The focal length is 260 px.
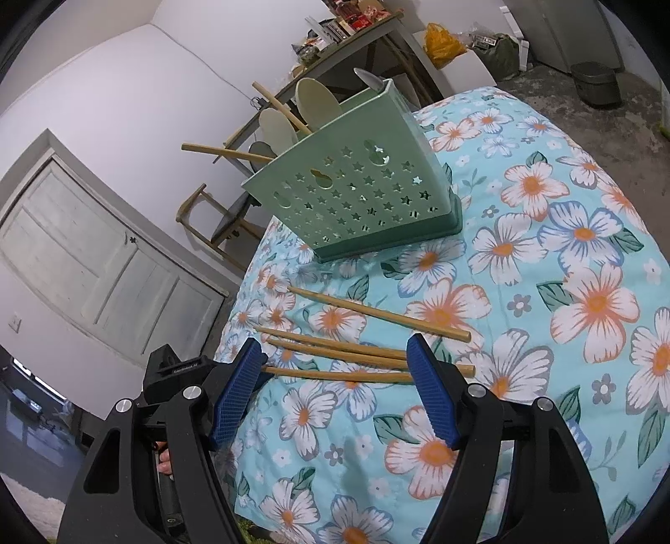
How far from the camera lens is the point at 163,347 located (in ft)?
0.902

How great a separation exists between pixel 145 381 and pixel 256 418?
129 mm

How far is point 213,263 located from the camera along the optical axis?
1.659 m

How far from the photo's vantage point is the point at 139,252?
4.782 ft

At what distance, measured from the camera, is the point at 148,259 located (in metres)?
1.507

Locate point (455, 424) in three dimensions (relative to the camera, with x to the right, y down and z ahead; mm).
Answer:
(38, 46, 63)

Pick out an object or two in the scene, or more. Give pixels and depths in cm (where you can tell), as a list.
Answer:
- holder (356,197): 22.8 cm
- floral cloth (565,260)

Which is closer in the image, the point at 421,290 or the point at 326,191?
the point at 421,290

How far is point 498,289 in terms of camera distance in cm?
15.7

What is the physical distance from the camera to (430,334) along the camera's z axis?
0.585 ft

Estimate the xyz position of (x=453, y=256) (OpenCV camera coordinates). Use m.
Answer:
(0.103, -0.017, 0.202)

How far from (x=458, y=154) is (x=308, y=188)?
17.8 centimetres

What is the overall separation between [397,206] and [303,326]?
15.7 centimetres

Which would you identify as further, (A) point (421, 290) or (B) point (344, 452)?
(A) point (421, 290)

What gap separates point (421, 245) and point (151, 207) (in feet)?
5.676

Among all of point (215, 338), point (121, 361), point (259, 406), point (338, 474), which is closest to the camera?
point (338, 474)

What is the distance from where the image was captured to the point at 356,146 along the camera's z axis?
17.9 cm

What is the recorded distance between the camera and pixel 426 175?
18.4 cm
